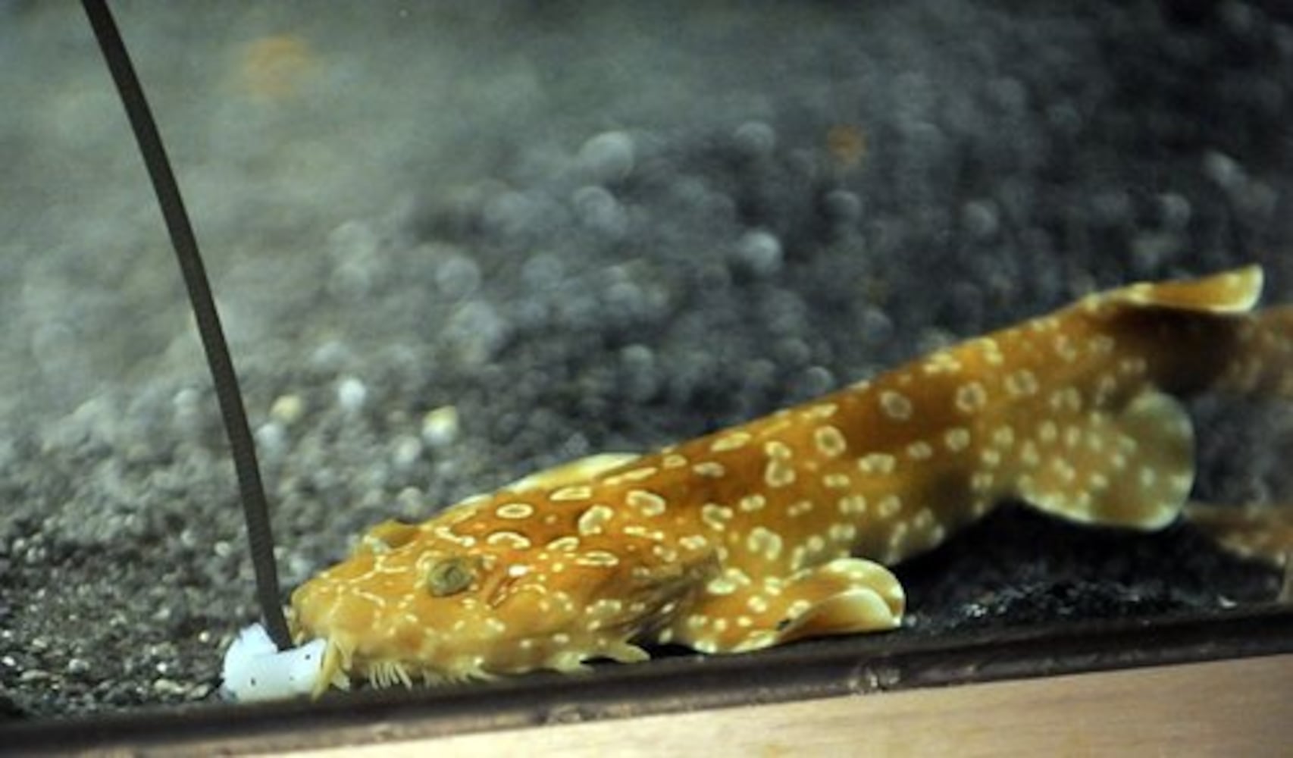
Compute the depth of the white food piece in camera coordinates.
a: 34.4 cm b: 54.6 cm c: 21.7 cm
b: 54.6 cm
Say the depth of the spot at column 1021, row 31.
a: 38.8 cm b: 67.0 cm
b: 67.0 cm
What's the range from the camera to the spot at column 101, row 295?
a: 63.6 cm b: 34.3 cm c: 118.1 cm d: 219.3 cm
a: 63.6 cm
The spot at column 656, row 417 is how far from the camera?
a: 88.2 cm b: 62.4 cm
b: 62.4 cm
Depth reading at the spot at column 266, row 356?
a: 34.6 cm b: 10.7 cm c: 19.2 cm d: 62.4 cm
d: 62.4 cm
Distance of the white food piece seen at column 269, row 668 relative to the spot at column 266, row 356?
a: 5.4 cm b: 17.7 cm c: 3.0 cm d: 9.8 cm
d: 9.8 cm
